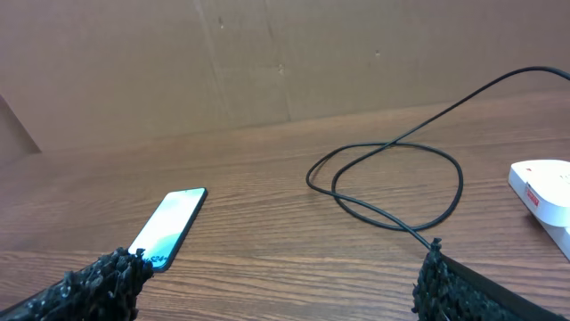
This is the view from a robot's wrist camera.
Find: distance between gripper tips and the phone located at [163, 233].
approx 0.353 meters

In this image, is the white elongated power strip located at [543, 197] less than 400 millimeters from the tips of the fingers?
yes

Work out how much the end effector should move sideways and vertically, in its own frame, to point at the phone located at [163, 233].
left by 0.167 meters, down by 0.188 meters

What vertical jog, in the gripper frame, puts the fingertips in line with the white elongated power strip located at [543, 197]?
down by 0.064 meters

